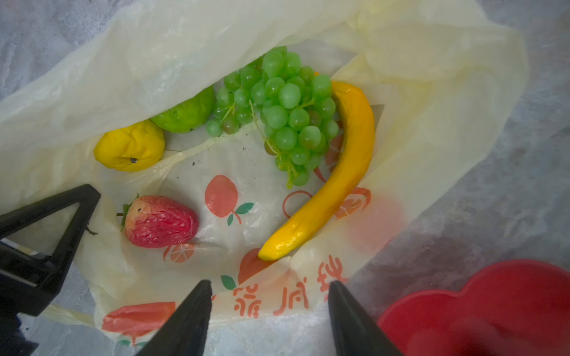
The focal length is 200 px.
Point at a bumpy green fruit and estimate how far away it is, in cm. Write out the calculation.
Position in the image: (185, 113)
Endpoints: (163, 128), (214, 101)
Size in the image = √((214 - 163)² + (128 - 101)²) = 58 px
Physical size ≈ 5.8 cm
Depth = focal length · physical size / size in the image = 200 · 5.8 / 58 = 20.0 cm
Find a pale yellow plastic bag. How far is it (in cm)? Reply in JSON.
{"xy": [432, 92], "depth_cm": 13.4}
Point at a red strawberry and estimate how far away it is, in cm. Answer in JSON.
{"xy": [160, 222], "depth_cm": 19.5}
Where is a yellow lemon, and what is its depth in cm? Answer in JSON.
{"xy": [131, 146], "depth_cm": 19.1}
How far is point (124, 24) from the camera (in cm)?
10.3
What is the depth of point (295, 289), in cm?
16.2
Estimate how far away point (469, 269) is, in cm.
18.6
